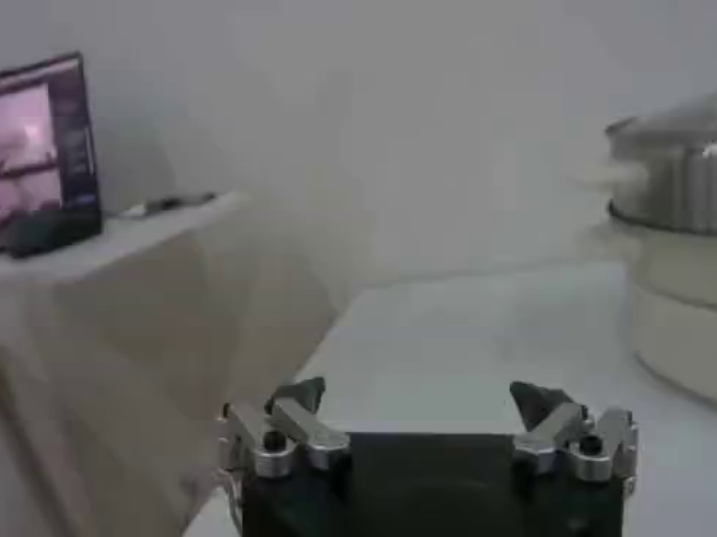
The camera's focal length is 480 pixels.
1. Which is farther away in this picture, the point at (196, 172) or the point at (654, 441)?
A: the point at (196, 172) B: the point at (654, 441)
A
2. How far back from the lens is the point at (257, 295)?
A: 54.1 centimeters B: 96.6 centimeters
B
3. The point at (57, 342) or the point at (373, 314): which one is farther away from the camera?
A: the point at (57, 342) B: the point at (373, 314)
A
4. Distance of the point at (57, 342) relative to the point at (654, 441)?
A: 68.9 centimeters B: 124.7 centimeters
B
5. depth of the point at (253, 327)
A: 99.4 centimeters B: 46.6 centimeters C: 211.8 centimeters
A
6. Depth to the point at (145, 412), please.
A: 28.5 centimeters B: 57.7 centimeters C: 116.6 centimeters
C
